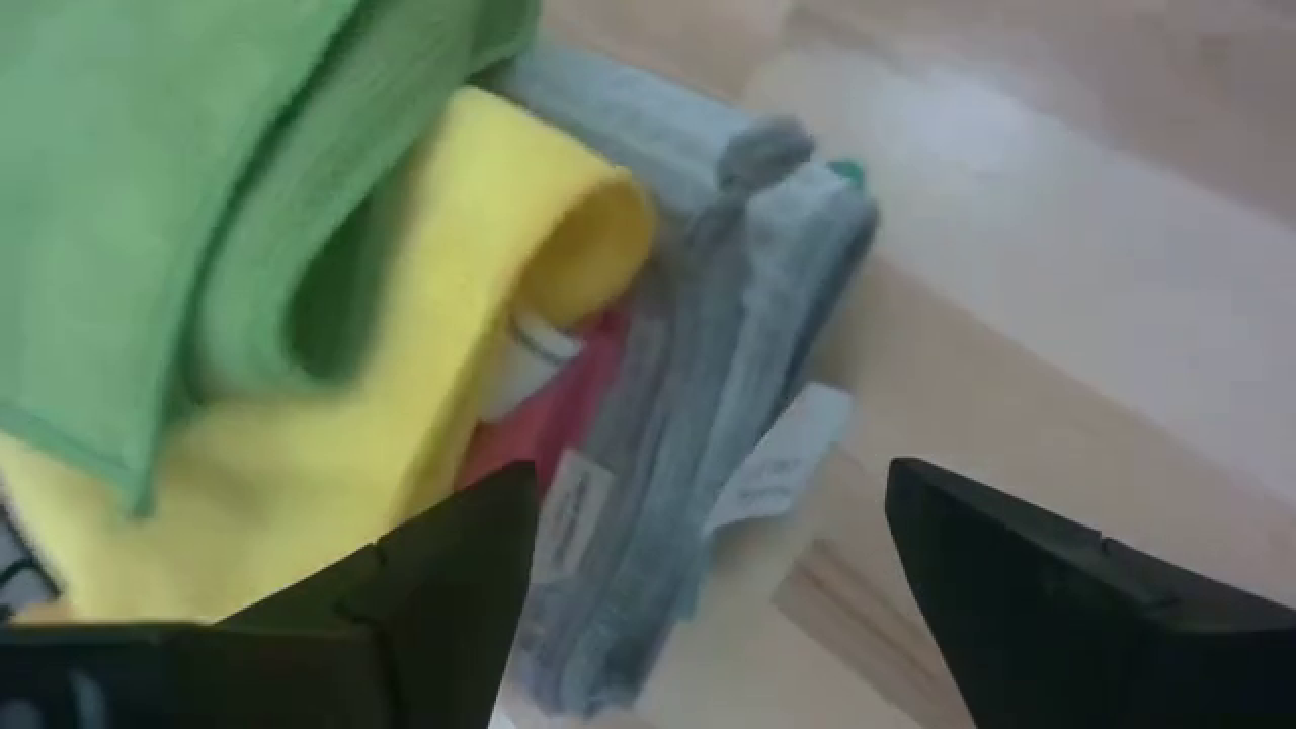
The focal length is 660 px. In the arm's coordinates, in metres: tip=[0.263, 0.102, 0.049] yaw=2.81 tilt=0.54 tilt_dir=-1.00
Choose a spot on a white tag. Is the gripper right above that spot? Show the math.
White tag: pixel (766, 484)
Where the gripper would land: (744, 462)
Offset right in the image: about -0.004 m
Offset up in the image: about -0.011 m
Image right, in the arm's axes = (cos(yaw), sin(yaw)) = (cos(2.81), sin(2.81)) = (-0.946, 0.326)
Image up, in the arm's axes = (-sin(yaw), cos(yaw)) = (-0.326, -0.946)
Move = offset right * image right + offset up * image up = -0.004 * (-0.946, 0.326) + (-0.011) * (-0.326, -0.946) = (0.007, 0.009) m
Target = tip + move = (0.263, 0.102) + (0.007, 0.009) = (0.270, 0.111) m
Distance to move = sqrt(0.007^2 + 0.009^2) = 0.011 m
Lined up (within 0.02 m)? 0.011 < 0.02, so yes
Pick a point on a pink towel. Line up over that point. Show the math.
Pink towel: pixel (541, 428)
Where the gripper would land: (744, 462)
Offset right in the image: about -0.030 m
Offset up in the image: about 0.007 m
Image right, in the arm's axes = (cos(yaw), sin(yaw)) = (cos(2.81), sin(2.81)) = (-0.946, 0.326)
Image up, in the arm's axes = (-sin(yaw), cos(yaw)) = (-0.326, -0.946)
Move = offset right * image right + offset up * image up = -0.030 * (-0.946, 0.326) + 0.007 * (-0.326, -0.946) = (0.026, -0.016) m
Target = tip + move = (0.263, 0.102) + (0.026, -0.016) = (0.289, 0.086) m
Distance to move = sqrt(0.026^2 + (-0.016)^2) = 0.031 m
Already lined up (within 0.02 m)? 0.031 >= 0.02, so no
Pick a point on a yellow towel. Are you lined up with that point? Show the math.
Yellow towel: pixel (294, 476)
Where the gripper would land: (744, 462)
Offset right in the image: about -0.065 m
Offset up in the image: about 0.000 m
Image right, in the arm's axes = (cos(yaw), sin(yaw)) = (cos(2.81), sin(2.81)) = (-0.946, 0.326)
Image up, in the arm's axes = (-sin(yaw), cos(yaw)) = (-0.326, -0.946)
Move = offset right * image right + offset up * image up = -0.065 * (-0.946, 0.326) + 0.000 * (-0.326, -0.946) = (0.061, -0.021) m
Target = tip + move = (0.263, 0.102) + (0.061, -0.021) = (0.324, 0.081) m
Distance to move = sqrt(0.061^2 + (-0.021)^2) = 0.065 m
Lined up (within 0.02 m)? 0.065 >= 0.02, so no
